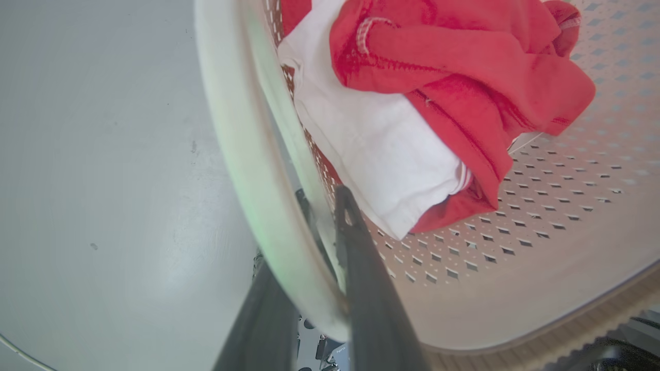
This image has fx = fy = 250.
**What's the z-distance of the spot at x=81, y=142 from the camera (millimeters)? Format: JSON**
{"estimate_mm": 396}

**Range to the spot at x=114, y=174 (millimeters)? Format: JSON**
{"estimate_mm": 417}

**I need the actual distance from the spot at x=114, y=174 to the spot at x=81, y=142, not the on-screen one. Report lengths in millimeters. Format: JSON**
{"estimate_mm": 70}

**Let me know whether the spot at x=55, y=225 is farther from the camera than 900 mm. Format: JSON**
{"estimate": false}

**I want to know how far the spot at x=186, y=88 is from the camera. Report lengths in millimeters. Format: JSON**
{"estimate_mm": 409}

**What's the straight distance from the spot at x=55, y=225 over to the spot at x=186, y=88 (millimeters)? Format: JSON**
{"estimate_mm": 335}

**I need the actual distance from the spot at x=188, y=69 to the spot at x=85, y=228, not the on-screen one. Report lengths in millimeters. Format: JSON**
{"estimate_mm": 333}

**The spot at x=188, y=69 — depth (millimeters)? Format: JSON**
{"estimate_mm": 403}

